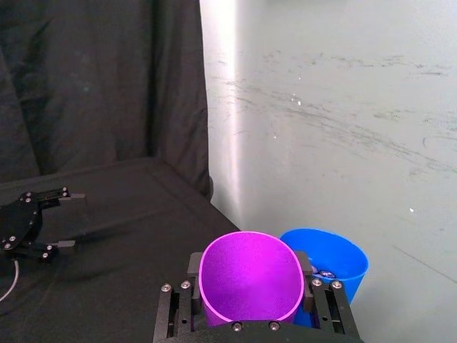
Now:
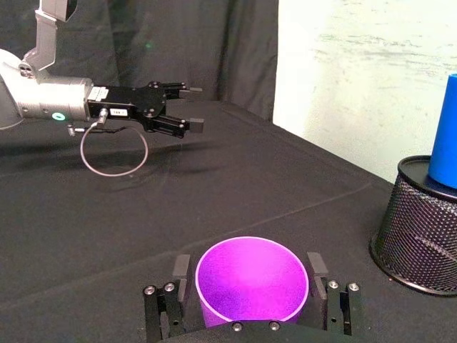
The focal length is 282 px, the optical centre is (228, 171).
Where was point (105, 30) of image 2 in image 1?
[10, 100]
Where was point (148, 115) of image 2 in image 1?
[6, 246]
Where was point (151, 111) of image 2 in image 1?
[12, 239]
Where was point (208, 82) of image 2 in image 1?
[137, 139]
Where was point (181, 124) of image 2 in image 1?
[45, 253]
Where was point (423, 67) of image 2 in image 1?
[335, 131]
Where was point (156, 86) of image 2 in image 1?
[28, 199]
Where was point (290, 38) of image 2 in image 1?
[223, 85]
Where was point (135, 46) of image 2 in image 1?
[50, 111]
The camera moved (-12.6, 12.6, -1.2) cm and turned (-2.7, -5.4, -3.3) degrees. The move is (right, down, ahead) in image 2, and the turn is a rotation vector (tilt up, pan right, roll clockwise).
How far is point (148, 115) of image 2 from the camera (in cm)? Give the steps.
In image 1: (6, 246)
Lens distortion: small
Corrected for the turn = (6, 246) rotated by (2.7, 5.4, 3.3) degrees = (45, 216)
Disparity in x = 45 − 148 = -103 px
Pixels from centre = 45 − 228 = -183 px
Depth = (focal length × move right − pixels from centre × move ahead) / disparity = (282 × (-12.6) − (-183) × (-1.2)) / (-103) = (-3553.2 − 219.6) / (-103) = -3772.8 / (-103) = 36.6 cm
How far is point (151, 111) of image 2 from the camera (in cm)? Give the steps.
In image 1: (12, 239)
Lens distortion: small
Corrected for the turn = (12, 239) rotated by (2.7, 5.4, 3.3) degrees = (50, 210)
Disparity in x = 50 − 151 = -101 px
Pixels from centre = 50 − 228 = -178 px
Depth = (focal length × move right − pixels from centre × move ahead) / disparity = (282 × (-12.6) − (-178) × (-1.2)) / (-101) = (-3553.2 − 213.6) / (-101) = -3766.8 / (-101) = 37.3 cm
